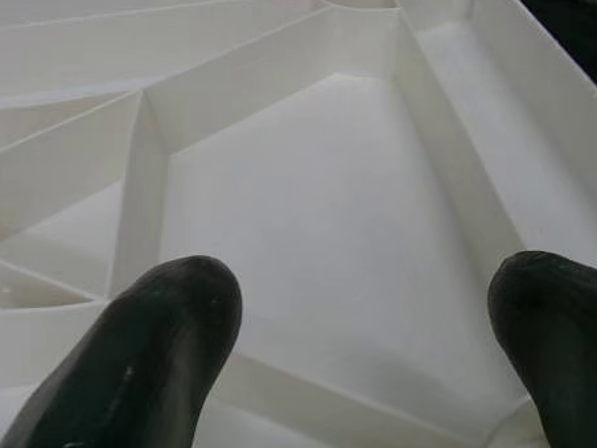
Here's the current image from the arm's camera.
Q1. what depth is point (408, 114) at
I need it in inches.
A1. about 8.4 inches

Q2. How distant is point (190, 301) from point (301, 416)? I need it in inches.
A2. about 2.3 inches

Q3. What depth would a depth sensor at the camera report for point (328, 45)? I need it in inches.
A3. about 9.0 inches

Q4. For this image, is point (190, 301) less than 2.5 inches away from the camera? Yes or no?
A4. no

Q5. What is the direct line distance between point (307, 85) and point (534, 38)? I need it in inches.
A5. about 3.7 inches

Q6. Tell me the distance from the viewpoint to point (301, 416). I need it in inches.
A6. about 4.9 inches

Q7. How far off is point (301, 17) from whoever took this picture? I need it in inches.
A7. about 8.7 inches

